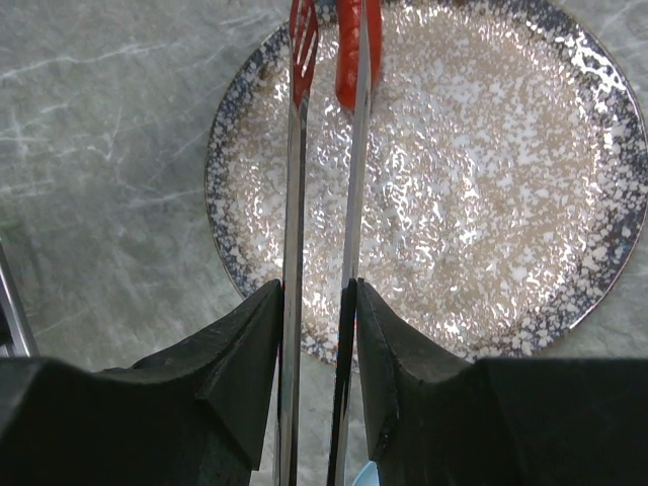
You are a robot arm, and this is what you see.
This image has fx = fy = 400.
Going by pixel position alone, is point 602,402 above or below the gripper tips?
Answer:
below
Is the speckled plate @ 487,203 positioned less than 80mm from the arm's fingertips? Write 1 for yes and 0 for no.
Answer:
0
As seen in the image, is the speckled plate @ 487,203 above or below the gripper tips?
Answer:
above
